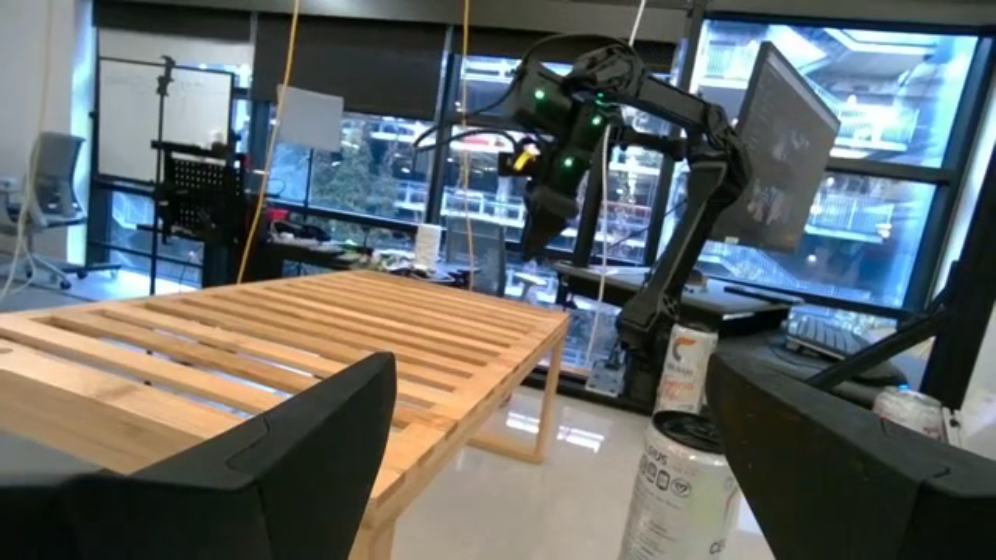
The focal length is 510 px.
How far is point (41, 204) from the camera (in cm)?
380.3
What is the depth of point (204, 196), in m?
2.423
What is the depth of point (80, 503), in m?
0.038
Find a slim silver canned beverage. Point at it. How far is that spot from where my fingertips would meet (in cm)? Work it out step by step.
Where the fingertips would meet: pixel (549, 373), depth ≈ 11.0 cm
Slim silver canned beverage: pixel (687, 490), depth ≈ 27.6 cm
Ahead = object depth - fingertip depth = 27.6 - 11.0 = 16.6 cm
Right of the fingertips ≈ 9.1 cm
Down from the fingertips ≈ 9.4 cm
Straight-line distance = √(ahead² + right² + down²) = √(16.6² + 9.1² + 9.4²) = 21.1 cm
